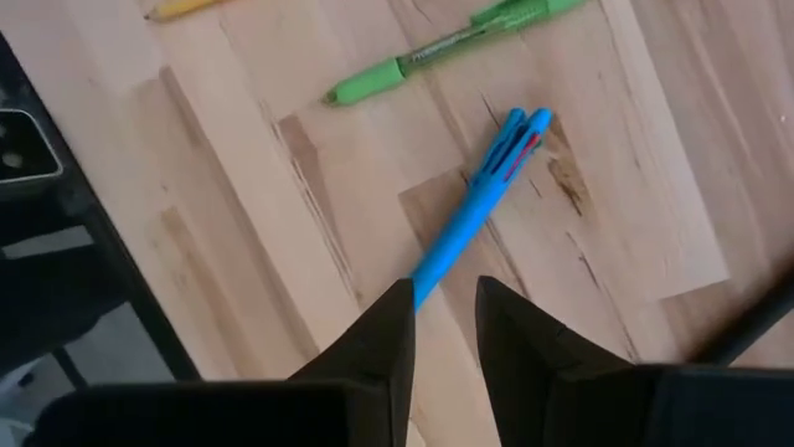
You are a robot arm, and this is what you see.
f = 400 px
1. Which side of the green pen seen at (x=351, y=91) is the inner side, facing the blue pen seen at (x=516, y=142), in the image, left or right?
Right
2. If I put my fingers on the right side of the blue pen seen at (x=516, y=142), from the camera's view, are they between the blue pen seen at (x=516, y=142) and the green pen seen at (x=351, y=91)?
No
